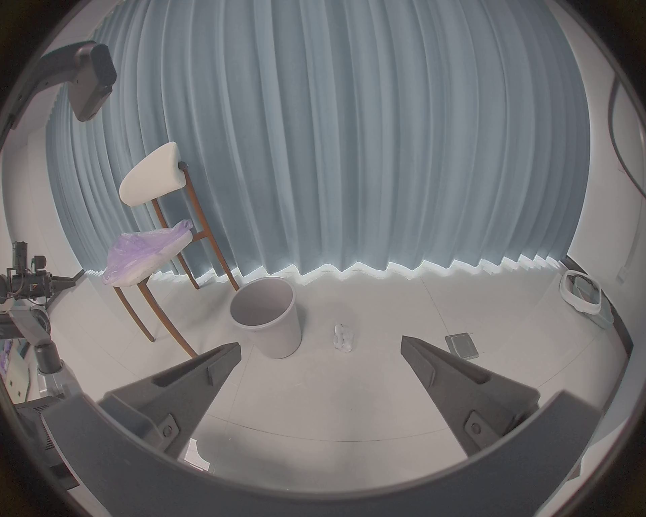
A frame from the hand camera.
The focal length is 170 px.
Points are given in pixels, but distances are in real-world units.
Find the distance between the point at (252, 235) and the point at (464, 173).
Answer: Around 1120 mm.
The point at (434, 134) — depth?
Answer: Its depth is about 571 mm.
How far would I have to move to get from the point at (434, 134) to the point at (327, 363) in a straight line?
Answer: Close to 1014 mm.
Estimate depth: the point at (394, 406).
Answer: About 408 mm.
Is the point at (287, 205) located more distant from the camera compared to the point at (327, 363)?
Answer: Yep.
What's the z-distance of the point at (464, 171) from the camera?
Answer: Maybe 628 mm.
